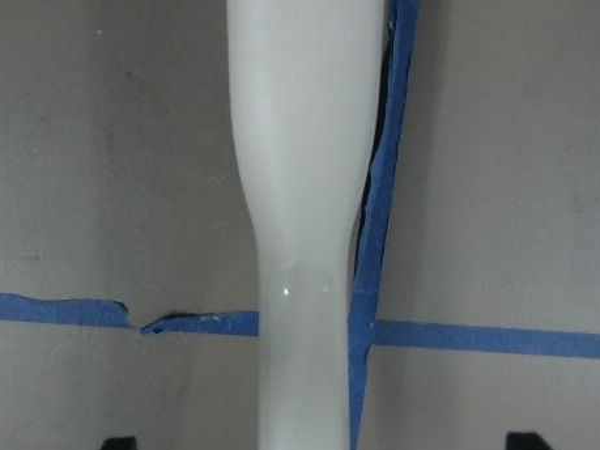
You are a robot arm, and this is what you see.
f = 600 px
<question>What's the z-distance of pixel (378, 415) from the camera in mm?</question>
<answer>230 mm</answer>
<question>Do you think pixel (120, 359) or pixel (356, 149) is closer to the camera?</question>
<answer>Pixel (356, 149)</answer>
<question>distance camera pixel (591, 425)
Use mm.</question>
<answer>240 mm</answer>
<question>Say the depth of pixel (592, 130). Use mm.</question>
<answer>213 mm</answer>
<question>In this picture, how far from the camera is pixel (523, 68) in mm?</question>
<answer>205 mm</answer>
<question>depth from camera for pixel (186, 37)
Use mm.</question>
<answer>192 mm</answer>
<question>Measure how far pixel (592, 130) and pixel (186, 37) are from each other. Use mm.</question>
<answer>142 mm</answer>
